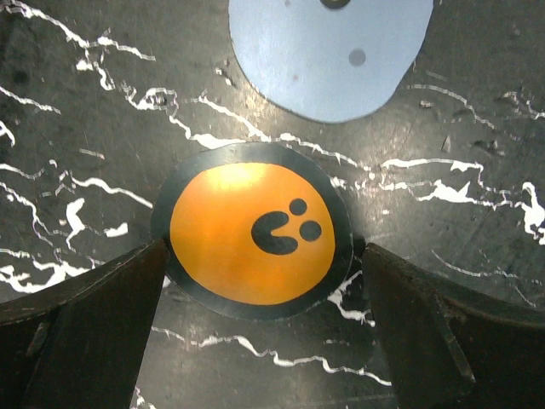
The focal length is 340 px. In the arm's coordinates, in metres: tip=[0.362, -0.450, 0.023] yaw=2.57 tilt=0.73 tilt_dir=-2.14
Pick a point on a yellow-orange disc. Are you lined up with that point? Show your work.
Yellow-orange disc: at (220, 204)
Spot straight below the gripper: (262, 247)
Offset right in the picture ≈ -0.019 m
Offset up in the picture ≈ 0.020 m
Picture right, in the arm's axes = (cos(yaw), sin(yaw)) = (cos(2.57), sin(2.57)) = (-0.841, 0.541)
Picture up, in the arm's axes = (-sin(yaw), cos(yaw)) = (-0.541, -0.841)
Move = offset right × picture right + offset up × picture up = -0.019 × (-0.841, 0.541) + 0.020 × (-0.541, -0.841) = (0.005, -0.027) m
Goal = tip + move = (0.362, -0.450) + (0.005, -0.027) = (0.367, -0.477) m
Length of the move = √(0.005² + (-0.027)²) = 0.027 m
Lined up (within 0.02 m)? 0.027 ≥ 0.02, so no
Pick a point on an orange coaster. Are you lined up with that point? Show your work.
Orange coaster: at (250, 217)
Spot straight below the gripper: (262, 247)
Offset right in the picture ≈ -0.006 m
Offset up in the picture ≈ 0.014 m
Picture right, in the arm's axes = (cos(yaw), sin(yaw)) = (cos(2.57), sin(2.57)) = (-0.841, 0.541)
Picture up, in the arm's axes = (-sin(yaw), cos(yaw)) = (-0.541, -0.841)
Move = offset right × picture right + offset up × picture up = -0.006 × (-0.841, 0.541) + 0.014 × (-0.541, -0.841) = (-0.003, -0.015) m
Goal = tip + move = (0.362, -0.450) + (-0.003, -0.015) = (0.359, -0.465) m
Length of the move = √((-0.003)² + (-0.015)²) = 0.015 m
Lined up (within 0.02 m)? 0.015 < 0.02, so yes
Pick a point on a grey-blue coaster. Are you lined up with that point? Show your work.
Grey-blue coaster: at (329, 64)
Spot straight below the gripper: (262, 247)
Offset right in the picture ≈ 0.027 m
Offset up in the picture ≈ 0.079 m
Picture right, in the arm's axes = (cos(yaw), sin(yaw)) = (cos(2.57), sin(2.57)) = (-0.841, 0.541)
Picture up, in the arm's axes = (-sin(yaw), cos(yaw)) = (-0.541, -0.841)
Move = offset right × picture right + offset up × picture up = 0.027 × (-0.841, 0.541) + 0.079 × (-0.541, -0.841) = (-0.065, -0.052) m
Goal = tip + move = (0.362, -0.450) + (-0.065, -0.052) = (0.297, -0.502) m
Length of the move = √((-0.065)² + (-0.052)²) = 0.083 m
Lined up (within 0.02 m)? 0.083 ≥ 0.02, so no
